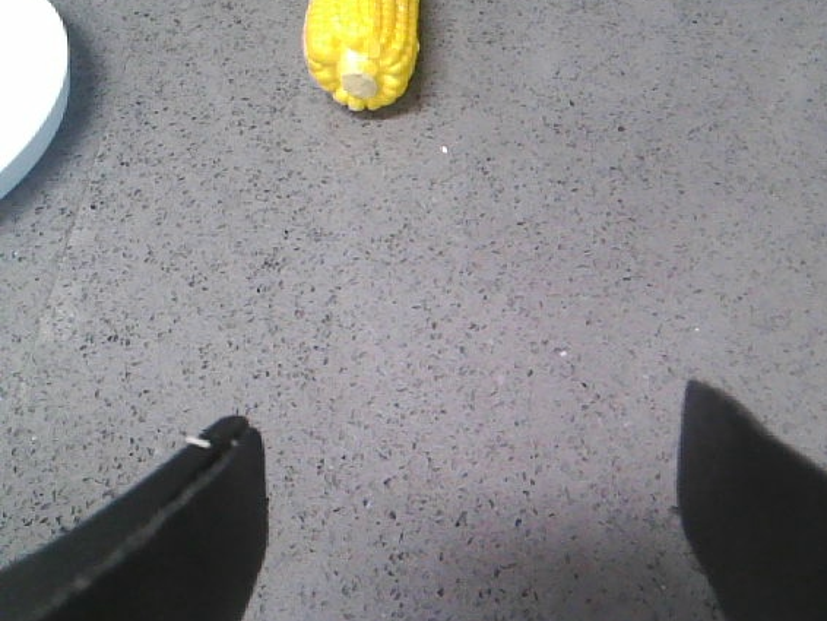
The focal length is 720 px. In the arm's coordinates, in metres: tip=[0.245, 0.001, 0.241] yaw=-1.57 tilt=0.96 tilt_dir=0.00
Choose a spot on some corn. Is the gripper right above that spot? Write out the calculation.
Corn: pixel (361, 16)
Where the gripper would land: (486, 610)
Gap right in the picture ≈ -0.046 m
Gap up in the picture ≈ 0.222 m
Picture right, in the arm's axes = (cos(yaw), sin(yaw)) = (cos(-1.57), sin(-1.57)) = (0.001, -1.000)
Picture up, in the arm's axes = (-sin(yaw), cos(yaw)) = (1.000, 0.001)
Move = gap right · picture right + gap up · picture up = -0.046 · (0.001, -1.000) + 0.222 · (1.000, 0.001) = (0.222, 0.046) m
New position = tip + move = (0.245, 0.001) + (0.222, 0.046) = (0.467, 0.047) m
Length of the move = √(0.222² + 0.046²) = 0.227 m
Lined up (within 0.02 m)? 0.227 ≥ 0.02, so no
